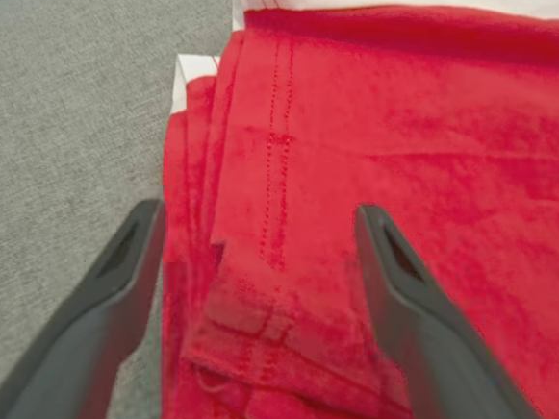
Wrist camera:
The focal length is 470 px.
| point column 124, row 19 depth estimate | 7.6 inches |
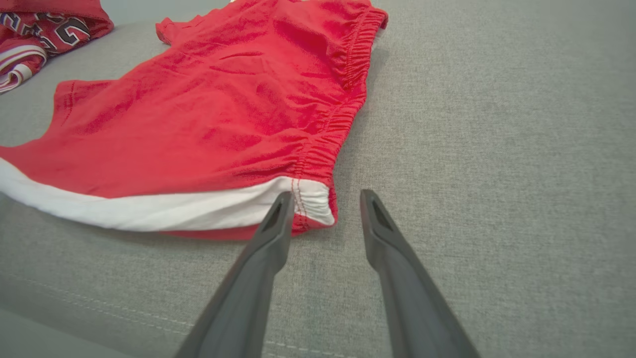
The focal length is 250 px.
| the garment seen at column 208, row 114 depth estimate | 7.5 inches |
